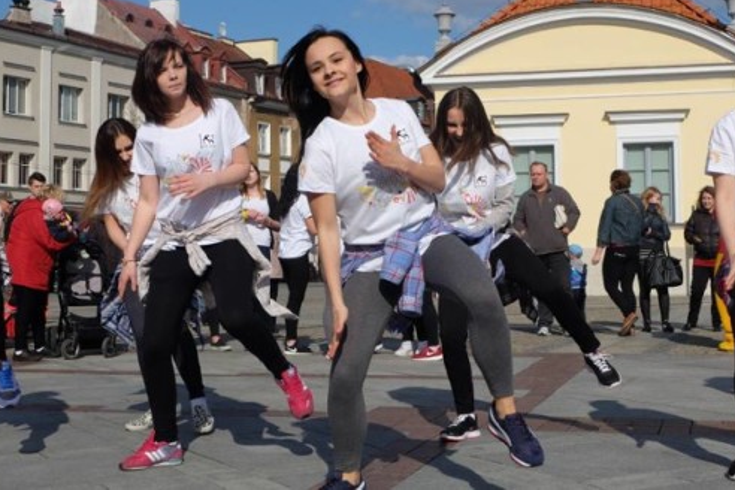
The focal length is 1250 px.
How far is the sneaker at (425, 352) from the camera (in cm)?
1210.2
